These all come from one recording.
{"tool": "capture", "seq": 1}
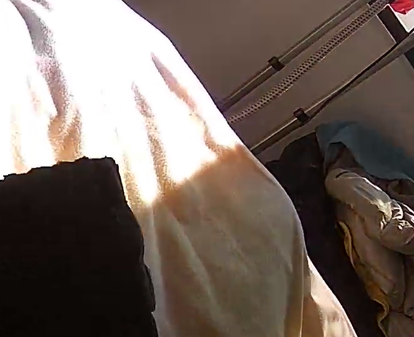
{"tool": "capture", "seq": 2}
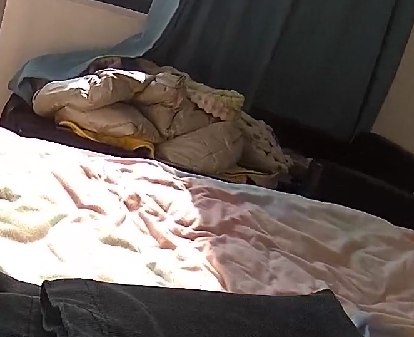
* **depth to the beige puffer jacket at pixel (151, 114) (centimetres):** 137.3
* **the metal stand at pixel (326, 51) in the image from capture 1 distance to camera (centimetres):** 109.4
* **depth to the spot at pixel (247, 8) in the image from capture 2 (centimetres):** 180.1
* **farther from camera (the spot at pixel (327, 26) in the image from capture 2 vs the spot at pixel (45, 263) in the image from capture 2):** spot at pixel (327, 26) in the image from capture 2
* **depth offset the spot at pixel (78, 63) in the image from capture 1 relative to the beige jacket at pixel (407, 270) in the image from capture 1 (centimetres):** -82.9
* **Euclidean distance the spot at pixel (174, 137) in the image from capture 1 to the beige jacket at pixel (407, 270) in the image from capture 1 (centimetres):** 101.4
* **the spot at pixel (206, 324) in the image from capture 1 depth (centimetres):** 29.4
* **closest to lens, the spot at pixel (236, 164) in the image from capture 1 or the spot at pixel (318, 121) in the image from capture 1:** spot at pixel (236, 164) in the image from capture 1
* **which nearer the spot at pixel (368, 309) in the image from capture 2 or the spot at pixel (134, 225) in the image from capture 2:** spot at pixel (134, 225) in the image from capture 2
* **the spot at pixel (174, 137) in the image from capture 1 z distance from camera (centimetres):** 36.4
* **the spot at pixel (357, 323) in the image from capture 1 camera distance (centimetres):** 112.2
